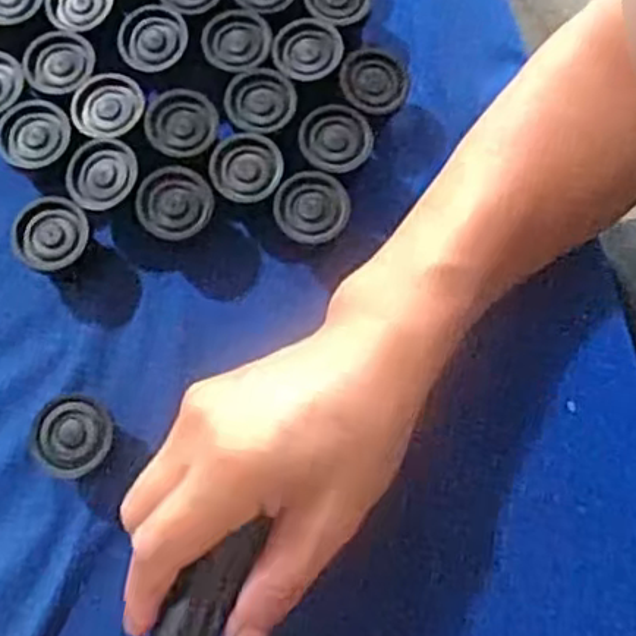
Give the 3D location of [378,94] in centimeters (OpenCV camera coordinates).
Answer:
(3.0, -11.2, 41.4)

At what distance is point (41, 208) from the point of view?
15.71 inches

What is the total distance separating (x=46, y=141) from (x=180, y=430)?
0.167 meters

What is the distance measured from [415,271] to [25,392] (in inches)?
7.52

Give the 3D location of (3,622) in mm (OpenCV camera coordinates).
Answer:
(-134, 126, 383)

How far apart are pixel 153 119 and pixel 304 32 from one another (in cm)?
8.8

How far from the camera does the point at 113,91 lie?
0.410 meters

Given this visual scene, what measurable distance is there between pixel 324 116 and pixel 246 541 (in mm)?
200

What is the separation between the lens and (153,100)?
0.410 m

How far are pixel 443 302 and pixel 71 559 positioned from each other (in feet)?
0.649

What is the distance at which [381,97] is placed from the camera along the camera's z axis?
1.355 ft

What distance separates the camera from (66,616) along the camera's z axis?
38.8 cm

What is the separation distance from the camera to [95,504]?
397 millimetres

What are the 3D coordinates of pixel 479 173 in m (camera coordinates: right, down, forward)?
(0.073, -0.066, 0.383)

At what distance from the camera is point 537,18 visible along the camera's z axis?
3.957 feet

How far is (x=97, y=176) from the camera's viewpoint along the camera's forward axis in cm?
40.1

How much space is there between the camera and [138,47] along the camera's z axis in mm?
419

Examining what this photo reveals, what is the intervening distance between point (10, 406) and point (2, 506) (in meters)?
0.044
